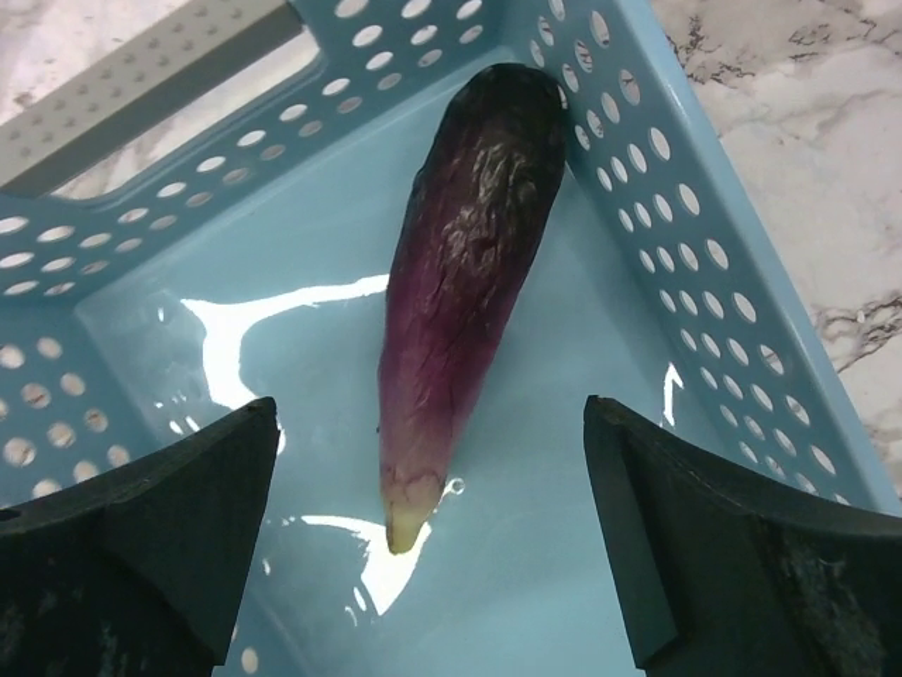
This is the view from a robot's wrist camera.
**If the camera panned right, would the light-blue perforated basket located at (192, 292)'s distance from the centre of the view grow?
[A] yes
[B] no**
A

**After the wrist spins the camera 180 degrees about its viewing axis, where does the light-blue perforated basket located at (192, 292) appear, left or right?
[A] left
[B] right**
B

